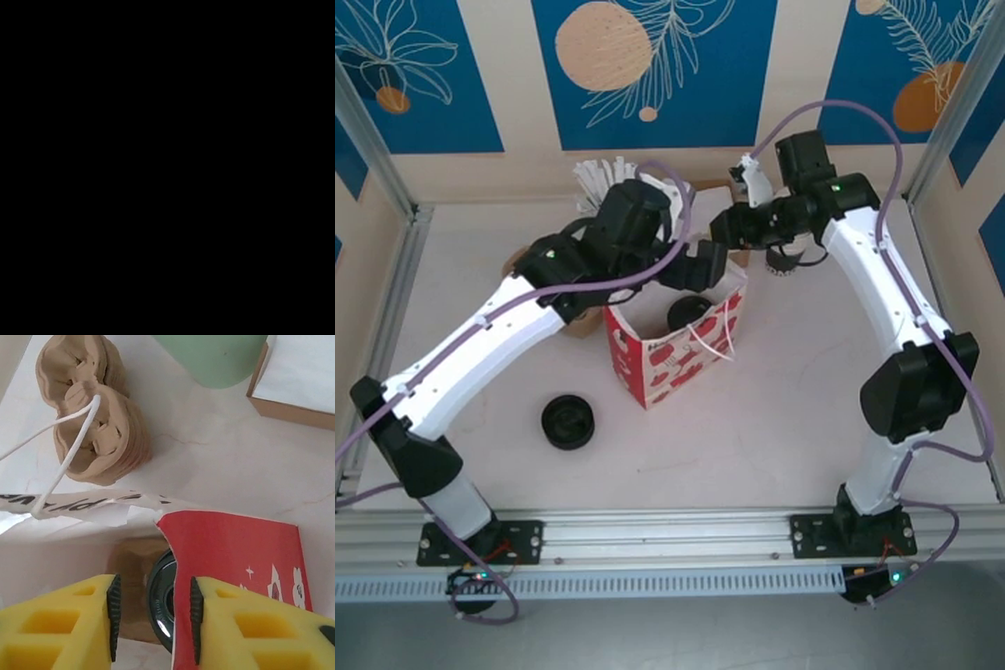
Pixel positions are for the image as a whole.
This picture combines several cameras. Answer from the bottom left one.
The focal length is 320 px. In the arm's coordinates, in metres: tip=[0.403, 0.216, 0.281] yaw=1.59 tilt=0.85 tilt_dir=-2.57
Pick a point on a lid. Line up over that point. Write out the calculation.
Lid: at (162, 606)
Spot straight below the gripper: (289, 562)
Offset right in the picture: about -0.076 m
Offset up in the picture: about -0.032 m
Picture right, in the arm's axes = (cos(yaw), sin(yaw)) = (cos(1.59), sin(1.59)) = (-0.019, 1.000)
Picture up, in the arm's axes = (-sin(yaw), cos(yaw)) = (-1.000, -0.019)
Move = offset right * picture right + offset up * picture up = -0.076 * (-0.019, 1.000) + (-0.032) * (-1.000, -0.019) = (0.033, -0.075) m
Goal = tip + move = (0.403, 0.216) + (0.033, -0.075) = (0.436, 0.141) m
Length of the move = sqrt(0.033^2 + (-0.075)^2) = 0.082 m
Lined up before moving (within 0.02 m)? 0.082 >= 0.02, so no
